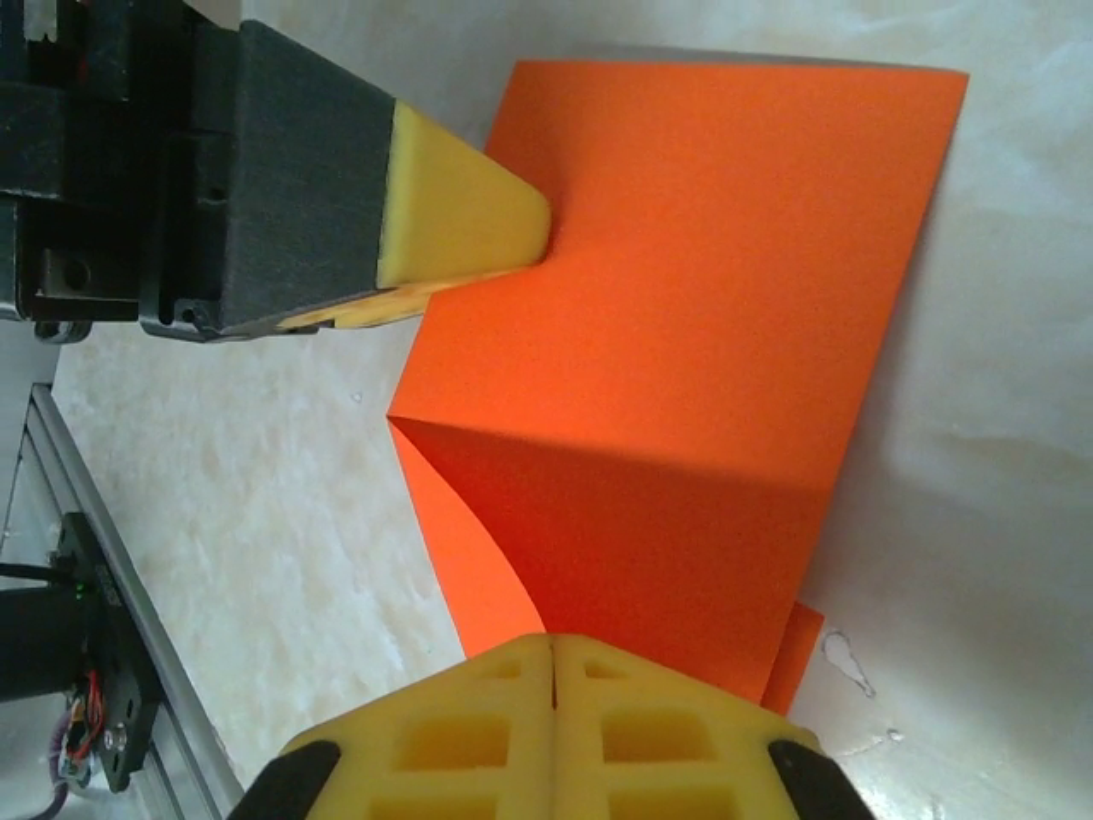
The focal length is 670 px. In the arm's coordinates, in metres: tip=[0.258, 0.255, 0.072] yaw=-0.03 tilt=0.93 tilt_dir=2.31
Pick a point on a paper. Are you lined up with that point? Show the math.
Paper: at (632, 405)
Where the gripper would land if it went straight down: (696, 636)
Gap right in the picture ~ -0.012 m
Gap up in the picture ~ 0.044 m
Picture right, in the arm's axes = (cos(yaw), sin(yaw)) = (cos(-0.03), sin(-0.03)) = (1.000, -0.030)
Picture up, in the arm's axes = (-sin(yaw), cos(yaw)) = (0.030, 1.000)
Move = gap right * picture right + gap up * picture up = -0.012 * (1.000, -0.030) + 0.044 * (0.030, 1.000) = (-0.011, 0.044) m
Goal = tip + move = (0.258, 0.255) + (-0.011, 0.044) = (0.247, 0.299) m
Distance to move = sqrt((-0.011)**2 + 0.044**2) = 0.045 m
Lined up (within 0.02 m)? 0.045 >= 0.02, so no
